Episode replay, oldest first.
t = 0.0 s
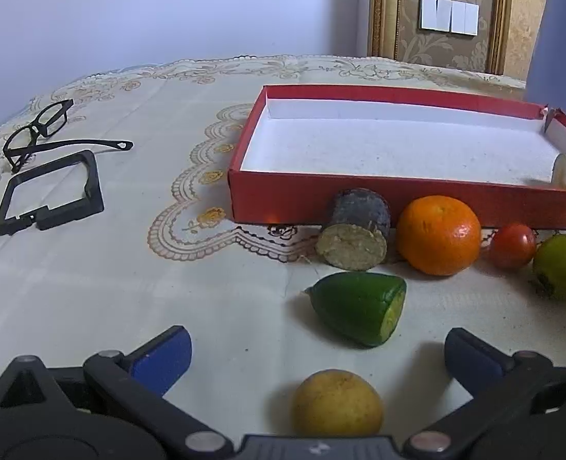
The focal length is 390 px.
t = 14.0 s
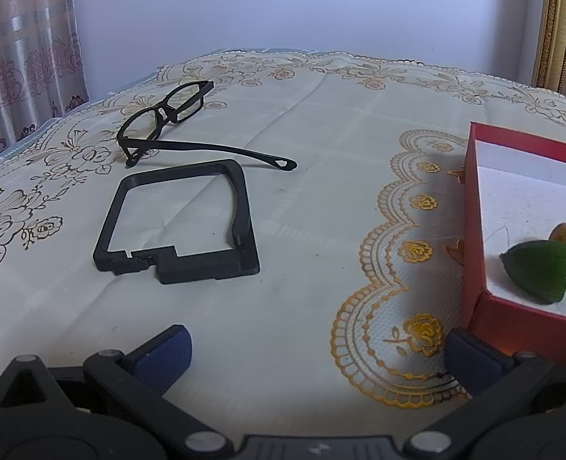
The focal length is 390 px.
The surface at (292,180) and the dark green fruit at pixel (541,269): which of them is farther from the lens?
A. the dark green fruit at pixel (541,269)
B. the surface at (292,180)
B. the surface at (292,180)
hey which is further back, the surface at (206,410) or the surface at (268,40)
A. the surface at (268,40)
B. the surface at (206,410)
A. the surface at (268,40)
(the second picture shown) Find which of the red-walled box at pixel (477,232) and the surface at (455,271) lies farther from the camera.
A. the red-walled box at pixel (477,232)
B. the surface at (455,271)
B. the surface at (455,271)
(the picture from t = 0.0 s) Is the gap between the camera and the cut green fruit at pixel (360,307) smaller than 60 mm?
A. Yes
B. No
B. No
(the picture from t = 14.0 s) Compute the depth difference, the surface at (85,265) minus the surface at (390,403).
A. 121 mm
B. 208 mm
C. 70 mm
C. 70 mm
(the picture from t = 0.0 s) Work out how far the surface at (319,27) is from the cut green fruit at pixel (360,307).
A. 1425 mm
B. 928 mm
B. 928 mm
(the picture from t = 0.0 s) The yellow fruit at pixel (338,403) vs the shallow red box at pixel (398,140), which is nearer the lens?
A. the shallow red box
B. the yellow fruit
B. the yellow fruit
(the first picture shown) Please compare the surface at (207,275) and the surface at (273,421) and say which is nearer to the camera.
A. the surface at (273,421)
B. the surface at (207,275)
A. the surface at (273,421)
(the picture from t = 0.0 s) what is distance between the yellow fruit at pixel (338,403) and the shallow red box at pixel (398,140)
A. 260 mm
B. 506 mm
A. 260 mm
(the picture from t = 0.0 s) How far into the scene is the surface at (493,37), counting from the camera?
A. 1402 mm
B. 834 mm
B. 834 mm
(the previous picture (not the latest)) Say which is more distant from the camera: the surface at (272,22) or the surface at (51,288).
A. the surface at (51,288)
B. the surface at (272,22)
B. the surface at (272,22)
